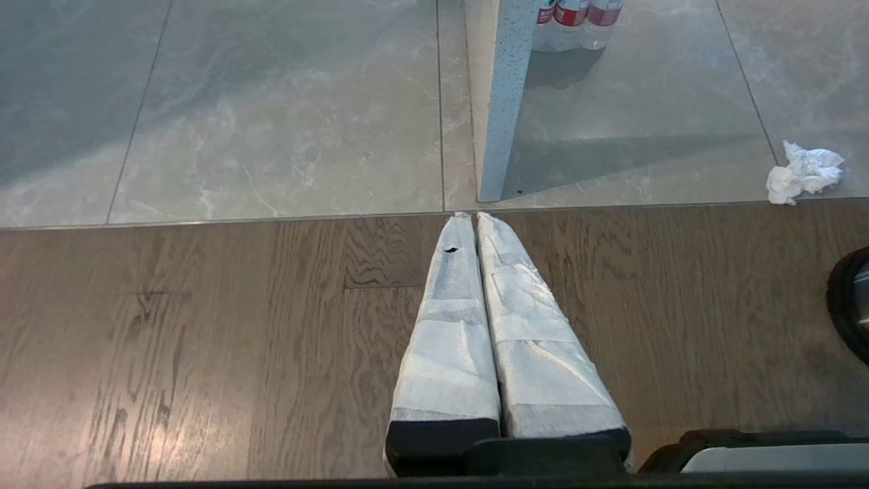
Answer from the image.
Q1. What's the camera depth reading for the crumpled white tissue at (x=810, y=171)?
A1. ~75.6 cm

